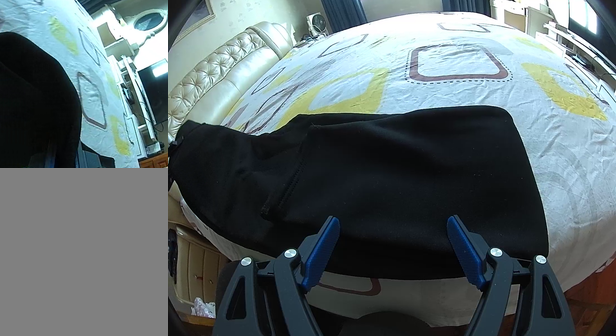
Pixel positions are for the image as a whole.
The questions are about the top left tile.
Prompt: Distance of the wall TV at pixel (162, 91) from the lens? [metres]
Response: 2.132 metres

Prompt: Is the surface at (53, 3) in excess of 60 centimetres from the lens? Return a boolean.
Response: True

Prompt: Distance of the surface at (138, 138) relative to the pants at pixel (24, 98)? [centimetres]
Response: 194.2 centimetres

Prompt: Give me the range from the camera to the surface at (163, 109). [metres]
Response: 1.981 metres

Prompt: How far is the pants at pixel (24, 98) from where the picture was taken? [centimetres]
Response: 11.5 centimetres

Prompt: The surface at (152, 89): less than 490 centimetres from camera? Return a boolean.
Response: True

